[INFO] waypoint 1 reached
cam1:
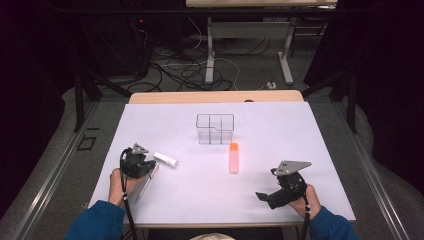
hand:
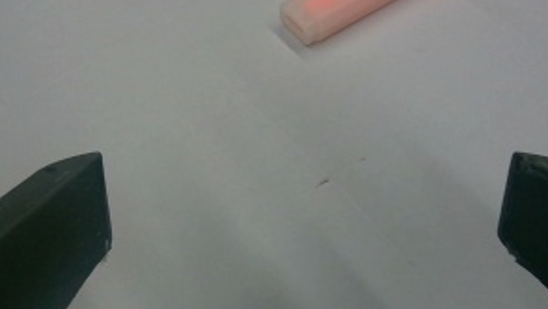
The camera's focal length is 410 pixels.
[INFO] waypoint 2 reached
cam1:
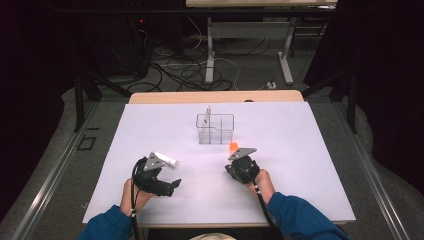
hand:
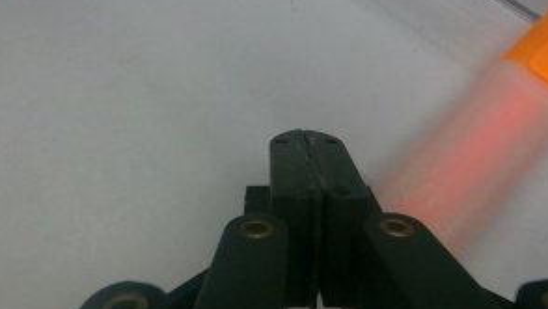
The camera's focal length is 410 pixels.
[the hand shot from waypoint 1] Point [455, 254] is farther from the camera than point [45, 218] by 7 cm.
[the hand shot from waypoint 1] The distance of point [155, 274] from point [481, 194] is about 12 cm.
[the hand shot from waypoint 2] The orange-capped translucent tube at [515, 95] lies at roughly 11 cm from the camera.
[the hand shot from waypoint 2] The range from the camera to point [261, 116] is 13 cm.
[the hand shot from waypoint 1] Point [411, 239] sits 15 cm from the camera.
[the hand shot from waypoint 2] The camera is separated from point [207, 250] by 11 cm.
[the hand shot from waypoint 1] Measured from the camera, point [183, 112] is 18 cm away.
